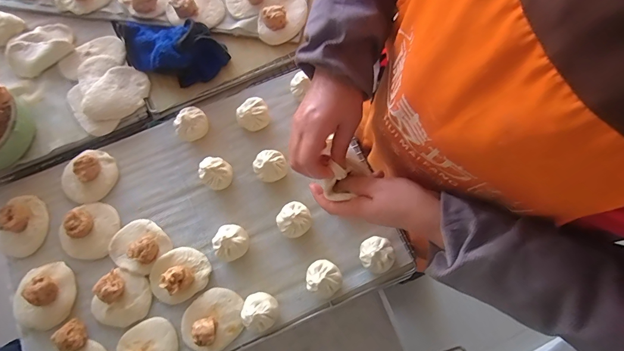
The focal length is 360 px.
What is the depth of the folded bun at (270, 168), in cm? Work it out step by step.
Opposite edges: (252, 165), (288, 166)
True size ≈ 5.9 cm
Size in the image = sqrt((288 - 252)^2 + (166 - 165)^2) = 36 px
Distance = focal length * true size / size in the image = 360 * 5.9 / 36 = 59.0 cm
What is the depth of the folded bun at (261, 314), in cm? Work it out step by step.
Opposite edges: (259, 291), (259, 333)
True size ≈ 6.1 cm
Size in the image = 333 - 291 = 42 px
Distance = focal length * true size / size in the image = 360 * 6.1 / 42 = 52.3 cm
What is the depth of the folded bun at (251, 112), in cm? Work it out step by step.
Opposite edges: (253, 96), (253, 131)
True size ≈ 6.0 cm
Size in the image = 131 - 96 = 35 px
Distance = focal length * true size / size in the image = 360 * 6.0 / 35 = 61.7 cm
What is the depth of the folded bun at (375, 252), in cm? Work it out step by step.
Opposite edges: (377, 236), (377, 274)
True size ≈ 5.9 cm
Size in the image = 274 - 236 = 38 px
Distance = focal length * true size / size in the image = 360 * 5.9 / 38 = 55.9 cm
